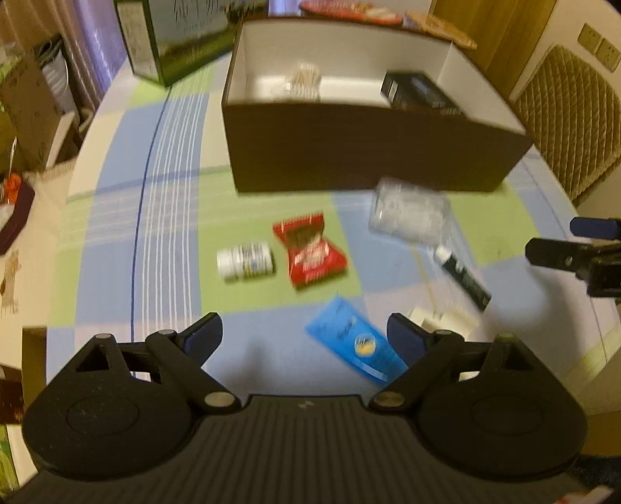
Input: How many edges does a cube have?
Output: Twelve edges
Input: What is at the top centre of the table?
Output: A large open brown box
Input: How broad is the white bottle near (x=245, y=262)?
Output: 3.2 cm.
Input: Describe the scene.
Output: A table with a pastel checked covering holds an open brown box and several small items, including some packets and a small white cylinder. Black gripper parts fill the bottom of the view, and a woven chair back is visible on the right.
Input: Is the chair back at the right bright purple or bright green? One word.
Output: Tan
